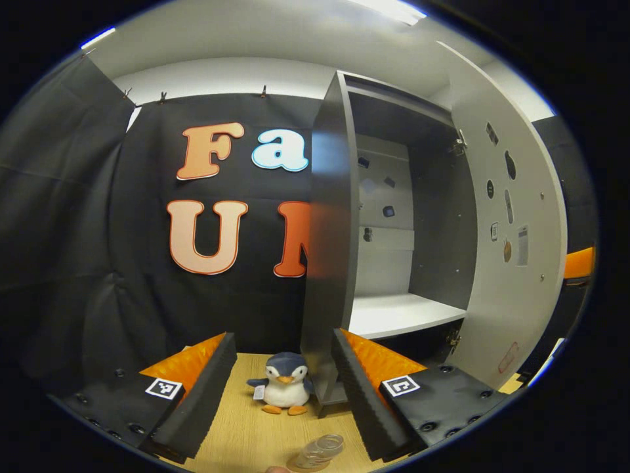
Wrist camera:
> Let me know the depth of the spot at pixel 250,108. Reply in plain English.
The spot at pixel 250,108 appears at a camera distance of 77.8 cm.
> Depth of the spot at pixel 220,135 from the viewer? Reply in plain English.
The distance from the camera to the spot at pixel 220,135 comes out to 72.2 cm.
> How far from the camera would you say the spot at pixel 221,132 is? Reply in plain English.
Looking through the camera, the spot at pixel 221,132 is about 72.1 cm away.
